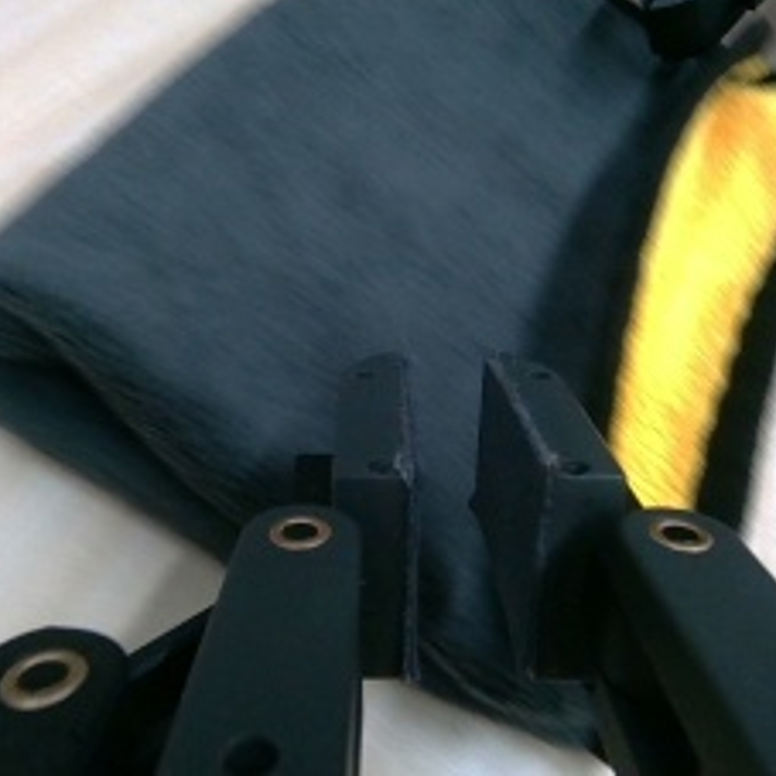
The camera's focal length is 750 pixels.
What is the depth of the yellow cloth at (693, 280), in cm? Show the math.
Physical span ≈ 2.6 cm
Opposite edges: (644, 262), (750, 302)
Span in pixels = sqrt((750 - 644)^2 + (302 - 262)^2) = 113 px
Distance from the camera = focal length * physical span / span in pixels = 750 * 2.6 / 113 = 17.3 cm
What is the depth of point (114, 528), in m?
0.135
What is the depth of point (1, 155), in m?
0.173
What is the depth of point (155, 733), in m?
0.062
